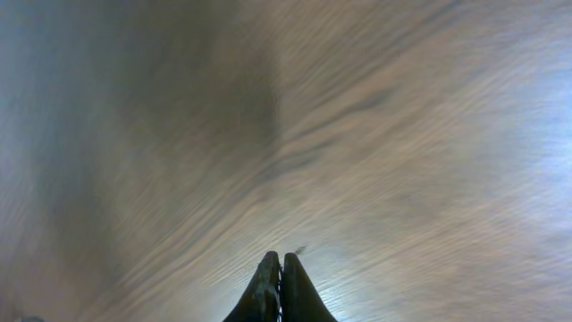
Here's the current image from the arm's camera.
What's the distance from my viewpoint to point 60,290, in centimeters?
Around 37.7 cm.

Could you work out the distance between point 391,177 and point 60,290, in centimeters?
approx 44.5 cm

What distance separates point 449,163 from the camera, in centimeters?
Roughly 14.1 cm.

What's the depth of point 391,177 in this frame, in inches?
Estimated at 6.1 in.

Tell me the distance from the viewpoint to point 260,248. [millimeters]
210 mm.

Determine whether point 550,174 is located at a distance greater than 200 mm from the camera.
No.

